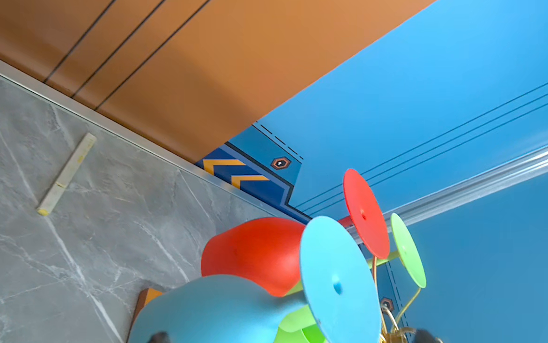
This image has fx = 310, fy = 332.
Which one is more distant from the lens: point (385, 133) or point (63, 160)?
point (385, 133)
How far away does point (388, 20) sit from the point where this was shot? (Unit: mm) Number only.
453
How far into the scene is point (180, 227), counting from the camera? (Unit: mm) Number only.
553
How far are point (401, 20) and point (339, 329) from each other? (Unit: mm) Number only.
440
